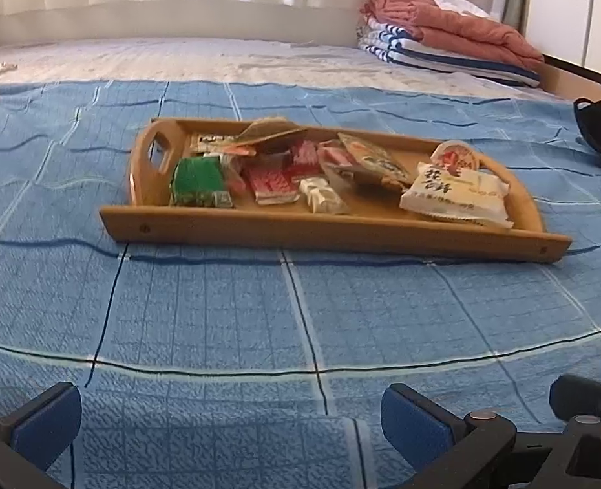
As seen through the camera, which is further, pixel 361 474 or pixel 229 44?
pixel 229 44

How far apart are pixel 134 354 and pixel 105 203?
17.3cm

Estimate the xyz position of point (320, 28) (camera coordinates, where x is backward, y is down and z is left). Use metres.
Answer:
(-1.656, -0.793, -0.092)

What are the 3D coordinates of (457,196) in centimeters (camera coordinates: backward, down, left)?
(-39.2, -4.1, -13.3)

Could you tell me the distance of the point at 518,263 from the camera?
1.222ft

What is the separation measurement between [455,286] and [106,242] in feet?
0.801

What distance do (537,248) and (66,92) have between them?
70.1 centimetres

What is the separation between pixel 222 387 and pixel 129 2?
163.8 cm

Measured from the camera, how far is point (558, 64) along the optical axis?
140.5 cm

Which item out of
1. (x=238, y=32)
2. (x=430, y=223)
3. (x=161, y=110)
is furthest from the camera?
(x=238, y=32)

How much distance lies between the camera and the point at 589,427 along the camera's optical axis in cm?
8.6

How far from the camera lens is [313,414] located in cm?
20.9

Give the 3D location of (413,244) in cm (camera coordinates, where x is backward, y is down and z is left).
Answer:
(-35.2, 0.0, -8.4)

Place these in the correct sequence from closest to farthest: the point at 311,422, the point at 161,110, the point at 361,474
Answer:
the point at 361,474, the point at 311,422, the point at 161,110

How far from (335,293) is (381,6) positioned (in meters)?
1.557

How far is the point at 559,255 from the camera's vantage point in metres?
0.380

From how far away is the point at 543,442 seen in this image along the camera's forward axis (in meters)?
0.085

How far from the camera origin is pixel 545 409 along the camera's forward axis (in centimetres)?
22.7

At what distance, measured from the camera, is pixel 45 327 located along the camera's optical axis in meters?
0.231

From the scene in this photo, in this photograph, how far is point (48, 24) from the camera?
142.2cm

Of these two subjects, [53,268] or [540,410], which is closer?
[540,410]

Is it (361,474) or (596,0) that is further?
(596,0)

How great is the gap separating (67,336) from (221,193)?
17.1 centimetres
